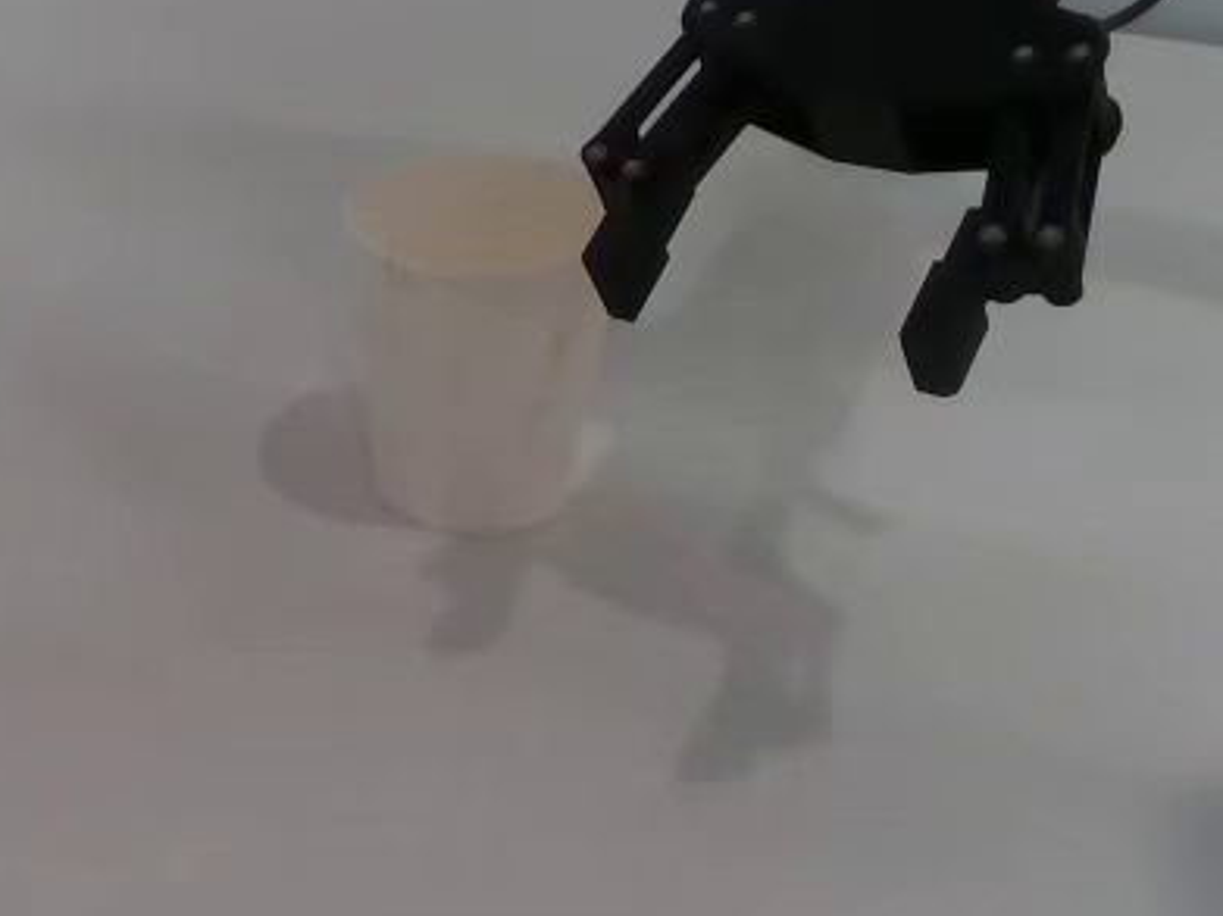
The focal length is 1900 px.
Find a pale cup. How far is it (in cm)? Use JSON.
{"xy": [477, 342], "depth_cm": 45.2}
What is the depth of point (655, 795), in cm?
40.5
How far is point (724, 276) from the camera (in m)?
0.62
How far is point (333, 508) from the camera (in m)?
0.49
